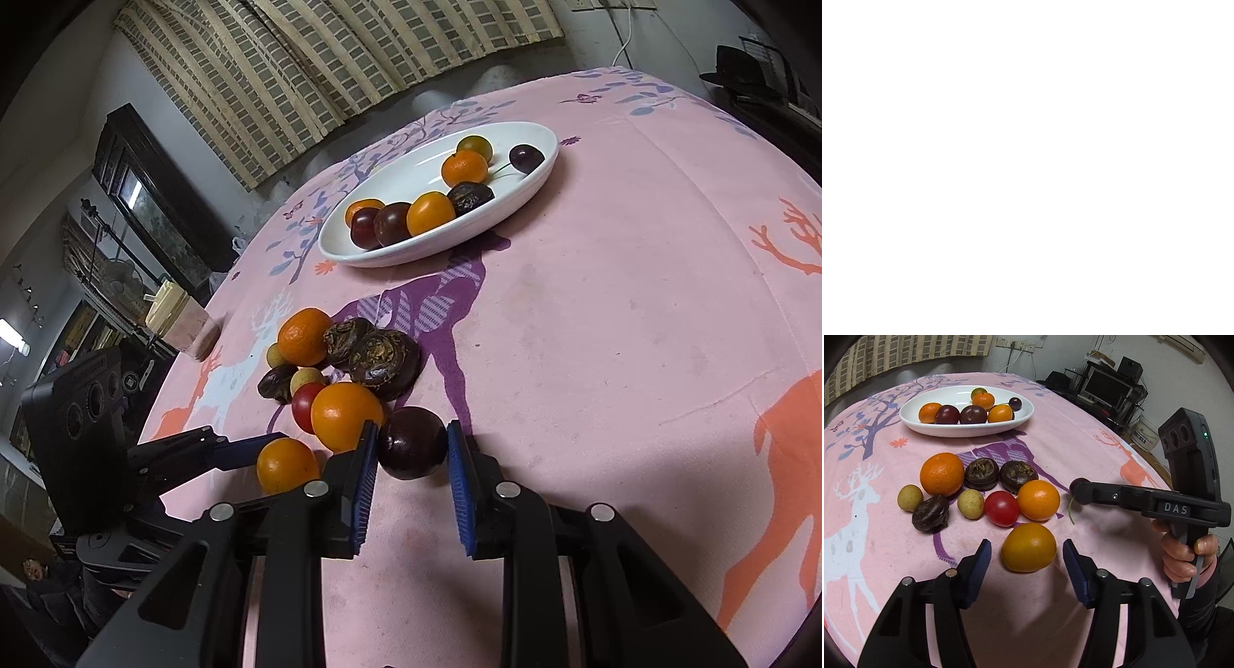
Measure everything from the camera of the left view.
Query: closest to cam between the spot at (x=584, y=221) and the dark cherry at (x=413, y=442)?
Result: The dark cherry at (x=413, y=442).
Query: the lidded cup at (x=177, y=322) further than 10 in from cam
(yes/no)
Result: Yes.
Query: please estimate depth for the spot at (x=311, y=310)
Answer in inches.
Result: 8.9 in.
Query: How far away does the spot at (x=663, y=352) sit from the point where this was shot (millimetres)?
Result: 104 mm.
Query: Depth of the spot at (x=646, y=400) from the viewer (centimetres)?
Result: 9.9 cm.
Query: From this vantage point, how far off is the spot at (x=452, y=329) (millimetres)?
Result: 179 mm.
